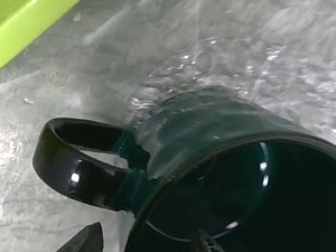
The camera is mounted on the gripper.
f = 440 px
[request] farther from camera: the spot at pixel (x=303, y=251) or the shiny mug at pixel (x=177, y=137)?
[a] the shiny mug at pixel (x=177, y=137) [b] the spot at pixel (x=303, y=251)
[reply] [b]
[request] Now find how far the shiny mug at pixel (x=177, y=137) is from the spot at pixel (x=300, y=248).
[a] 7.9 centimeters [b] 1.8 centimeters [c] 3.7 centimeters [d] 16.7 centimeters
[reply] [a]
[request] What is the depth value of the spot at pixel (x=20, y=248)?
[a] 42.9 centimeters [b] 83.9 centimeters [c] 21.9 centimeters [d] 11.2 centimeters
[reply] [c]
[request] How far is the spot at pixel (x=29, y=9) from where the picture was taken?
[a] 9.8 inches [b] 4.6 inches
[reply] [b]
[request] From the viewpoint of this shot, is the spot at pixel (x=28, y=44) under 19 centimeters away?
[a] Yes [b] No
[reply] [a]
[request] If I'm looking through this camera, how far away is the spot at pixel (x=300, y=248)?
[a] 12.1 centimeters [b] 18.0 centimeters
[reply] [b]
